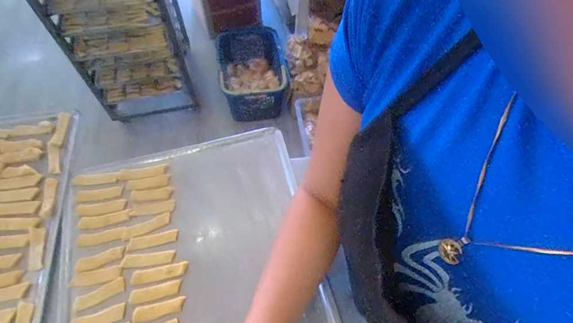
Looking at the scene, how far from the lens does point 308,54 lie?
1.405m

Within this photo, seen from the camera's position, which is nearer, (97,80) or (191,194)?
(191,194)

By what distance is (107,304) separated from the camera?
1.309 ft

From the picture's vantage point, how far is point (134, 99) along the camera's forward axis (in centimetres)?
134.8

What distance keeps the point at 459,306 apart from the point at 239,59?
1.616 metres

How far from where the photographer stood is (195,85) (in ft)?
4.922

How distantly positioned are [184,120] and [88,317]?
4.354ft

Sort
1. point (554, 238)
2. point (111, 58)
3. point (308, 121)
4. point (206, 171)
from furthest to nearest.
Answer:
point (308, 121) > point (111, 58) > point (206, 171) > point (554, 238)

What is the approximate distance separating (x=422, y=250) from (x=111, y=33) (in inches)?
48.40

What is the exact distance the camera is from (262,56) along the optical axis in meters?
1.680

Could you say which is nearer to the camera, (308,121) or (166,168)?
(166,168)

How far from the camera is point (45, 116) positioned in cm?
52.5

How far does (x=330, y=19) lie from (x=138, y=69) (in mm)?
812

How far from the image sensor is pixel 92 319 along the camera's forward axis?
39.0 cm

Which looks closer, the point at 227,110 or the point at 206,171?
the point at 206,171

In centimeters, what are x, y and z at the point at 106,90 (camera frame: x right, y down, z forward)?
(-70.1, -27.6, 126.9)

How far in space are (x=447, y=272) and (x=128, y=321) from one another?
1.224ft

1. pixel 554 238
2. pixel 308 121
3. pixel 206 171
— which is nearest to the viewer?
pixel 554 238

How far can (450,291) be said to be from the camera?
17.8cm

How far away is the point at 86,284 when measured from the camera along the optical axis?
40.9cm

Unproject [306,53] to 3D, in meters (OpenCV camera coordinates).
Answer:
(0.088, -0.463, 1.402)

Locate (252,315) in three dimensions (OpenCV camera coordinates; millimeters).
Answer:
(-36, 160, 339)

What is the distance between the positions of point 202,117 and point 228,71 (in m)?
0.271
